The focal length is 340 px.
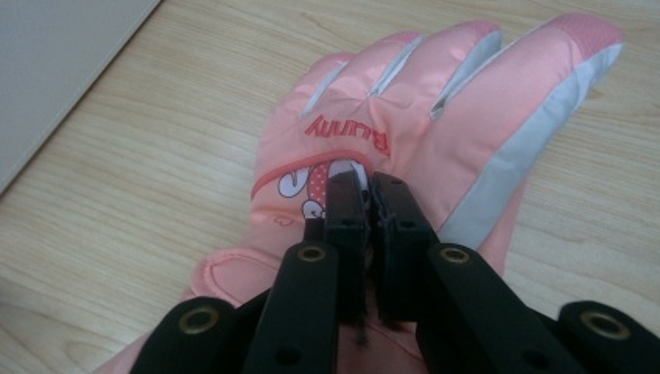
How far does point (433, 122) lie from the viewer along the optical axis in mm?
137

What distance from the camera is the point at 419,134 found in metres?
0.140

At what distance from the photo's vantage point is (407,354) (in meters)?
0.087

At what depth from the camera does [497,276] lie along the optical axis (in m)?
0.064

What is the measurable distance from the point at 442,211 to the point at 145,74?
198mm

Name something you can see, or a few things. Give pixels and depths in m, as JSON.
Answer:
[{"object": "glove", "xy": [435, 117], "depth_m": 0.139}]

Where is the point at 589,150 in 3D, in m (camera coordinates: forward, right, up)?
(0.182, 0.141, 0.020)

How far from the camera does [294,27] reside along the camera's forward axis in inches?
8.85

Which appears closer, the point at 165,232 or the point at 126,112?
the point at 165,232

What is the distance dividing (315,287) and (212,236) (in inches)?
4.75

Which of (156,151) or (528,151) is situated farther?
(156,151)

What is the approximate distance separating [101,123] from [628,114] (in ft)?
0.994

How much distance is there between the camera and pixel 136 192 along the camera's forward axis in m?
0.179

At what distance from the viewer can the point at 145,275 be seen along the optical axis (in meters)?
0.162

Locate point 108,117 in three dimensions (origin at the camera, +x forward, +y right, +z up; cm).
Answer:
(19.9, -13.1, 4.1)

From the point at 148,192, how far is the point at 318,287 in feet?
0.495

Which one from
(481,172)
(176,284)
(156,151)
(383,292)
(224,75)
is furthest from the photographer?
(224,75)

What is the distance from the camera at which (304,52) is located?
216 mm
